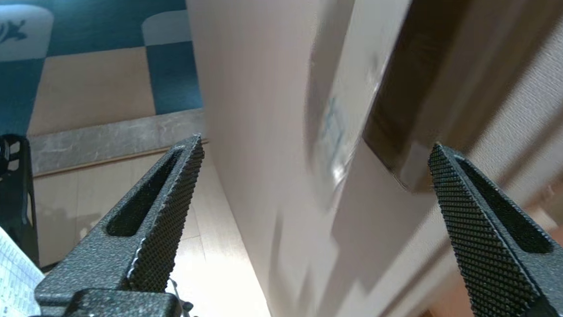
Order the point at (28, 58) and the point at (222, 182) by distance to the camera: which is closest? point at (222, 182)
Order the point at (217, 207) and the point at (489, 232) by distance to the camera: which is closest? point at (489, 232)
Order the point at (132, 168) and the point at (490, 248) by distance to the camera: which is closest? point at (490, 248)
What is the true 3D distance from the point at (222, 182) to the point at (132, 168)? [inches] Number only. 16.2
